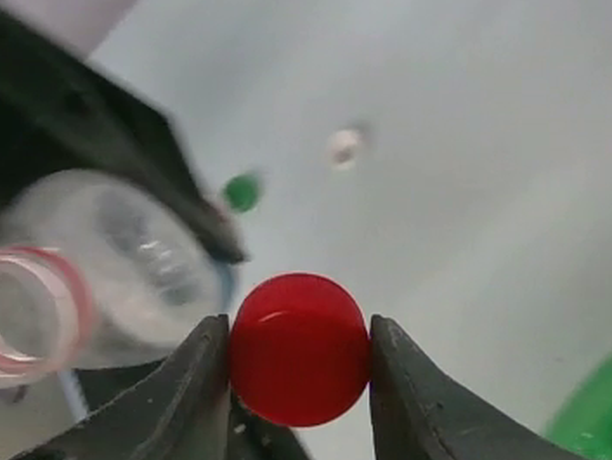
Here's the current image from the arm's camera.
Q1. I'd like the distance from the camera to the red cap. (in m) Tell me briefly.
A1. The scene depth at the red cap is 0.137 metres.

